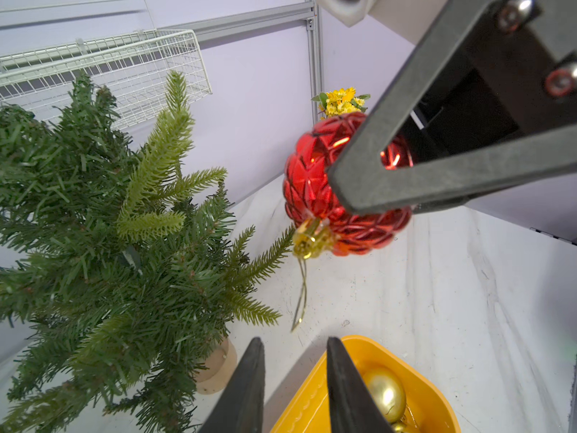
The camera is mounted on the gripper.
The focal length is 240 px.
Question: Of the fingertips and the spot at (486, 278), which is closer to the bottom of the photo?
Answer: the fingertips

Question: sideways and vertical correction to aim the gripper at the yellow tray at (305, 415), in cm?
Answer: right by 0.8, down by 27.3

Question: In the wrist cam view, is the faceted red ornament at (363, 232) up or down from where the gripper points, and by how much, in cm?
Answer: up by 4.0

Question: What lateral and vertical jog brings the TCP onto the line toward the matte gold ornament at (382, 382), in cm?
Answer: right by 10.6, down by 23.3

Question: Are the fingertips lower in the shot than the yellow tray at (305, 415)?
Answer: no

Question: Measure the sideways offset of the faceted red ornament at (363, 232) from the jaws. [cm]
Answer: right by 2.4

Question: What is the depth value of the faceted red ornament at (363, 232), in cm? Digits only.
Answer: 9.4

